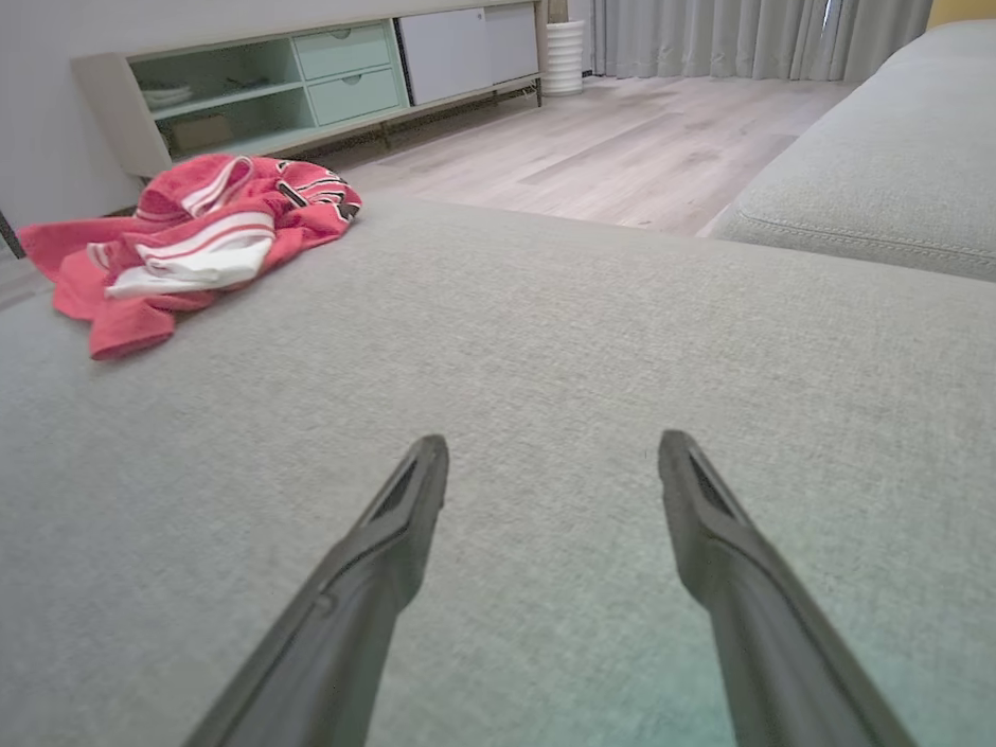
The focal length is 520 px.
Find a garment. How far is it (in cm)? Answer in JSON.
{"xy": [185, 233], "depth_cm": 32.3}
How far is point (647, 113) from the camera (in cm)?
248.2
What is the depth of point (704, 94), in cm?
274.7
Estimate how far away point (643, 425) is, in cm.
19.3
